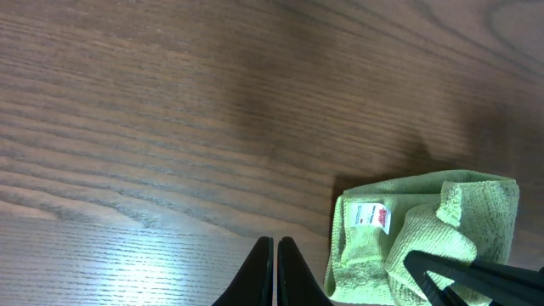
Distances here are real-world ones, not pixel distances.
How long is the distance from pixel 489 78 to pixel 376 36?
0.137 meters

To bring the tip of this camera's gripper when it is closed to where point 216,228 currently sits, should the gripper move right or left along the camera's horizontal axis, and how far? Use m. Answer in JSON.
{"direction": "left", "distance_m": 0.046}

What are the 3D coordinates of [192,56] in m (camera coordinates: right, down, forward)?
(-0.066, -0.078, 0.222)

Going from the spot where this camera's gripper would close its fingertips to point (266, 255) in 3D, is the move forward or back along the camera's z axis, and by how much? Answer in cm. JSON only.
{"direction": "back", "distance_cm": 1.7}

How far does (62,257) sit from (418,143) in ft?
1.045

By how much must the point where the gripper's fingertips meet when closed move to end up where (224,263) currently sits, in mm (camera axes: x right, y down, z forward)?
(-40, 59, 135)

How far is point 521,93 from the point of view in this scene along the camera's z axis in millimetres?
295

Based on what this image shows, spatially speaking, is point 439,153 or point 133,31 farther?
point 439,153

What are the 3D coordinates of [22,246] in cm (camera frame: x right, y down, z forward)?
(-18.3, 6.8, 19.9)

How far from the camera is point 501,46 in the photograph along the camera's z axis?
0.289 m

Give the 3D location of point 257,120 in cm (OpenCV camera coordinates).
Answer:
(-1.3, -2.8, 23.4)

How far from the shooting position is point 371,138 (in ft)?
0.844

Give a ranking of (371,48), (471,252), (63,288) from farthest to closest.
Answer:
(371,48) > (63,288) > (471,252)

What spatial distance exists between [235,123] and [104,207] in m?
0.120

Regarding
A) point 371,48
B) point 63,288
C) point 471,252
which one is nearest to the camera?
point 471,252

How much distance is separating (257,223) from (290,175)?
0.162 ft

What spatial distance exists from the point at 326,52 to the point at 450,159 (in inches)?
6.49

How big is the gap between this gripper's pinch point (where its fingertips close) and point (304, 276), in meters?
0.031

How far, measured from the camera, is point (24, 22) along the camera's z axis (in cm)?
19.8

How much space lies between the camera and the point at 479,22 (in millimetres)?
283

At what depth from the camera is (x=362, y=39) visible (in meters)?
0.254

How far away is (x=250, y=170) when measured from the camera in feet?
0.766

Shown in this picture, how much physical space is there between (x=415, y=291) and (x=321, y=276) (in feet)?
0.249

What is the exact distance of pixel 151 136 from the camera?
0.217 m

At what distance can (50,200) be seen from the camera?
0.202 m

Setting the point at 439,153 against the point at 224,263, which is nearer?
the point at 224,263
